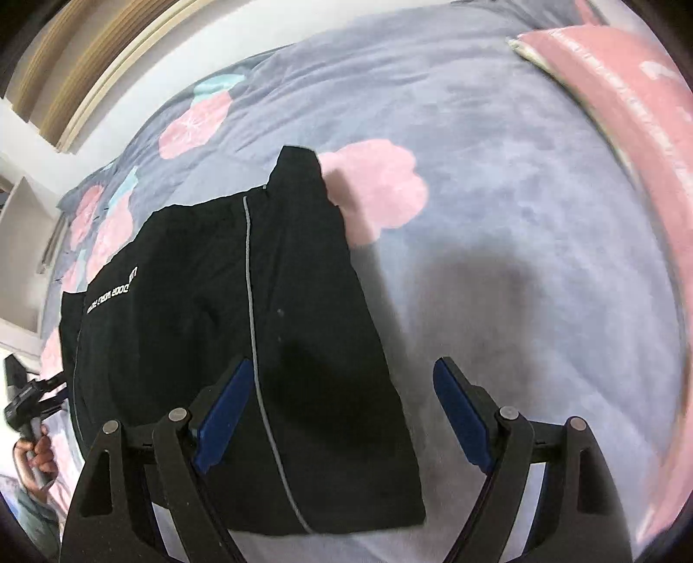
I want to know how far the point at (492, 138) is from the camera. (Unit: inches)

9in

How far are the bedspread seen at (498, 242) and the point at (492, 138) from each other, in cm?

12cm

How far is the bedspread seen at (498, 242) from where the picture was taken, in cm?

20cm

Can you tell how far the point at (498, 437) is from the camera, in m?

0.06m

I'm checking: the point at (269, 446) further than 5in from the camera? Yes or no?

yes

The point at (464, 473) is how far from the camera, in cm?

15cm

